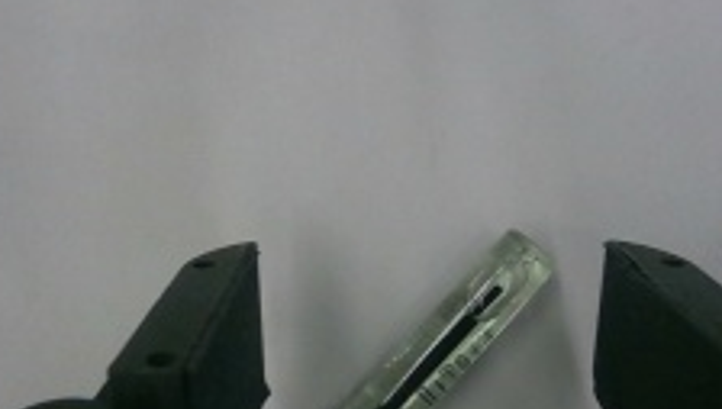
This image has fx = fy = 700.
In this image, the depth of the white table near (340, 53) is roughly 12.8 cm.
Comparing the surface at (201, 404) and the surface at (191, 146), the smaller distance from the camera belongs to the surface at (201, 404).
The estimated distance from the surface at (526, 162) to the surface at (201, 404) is 7.3 cm.
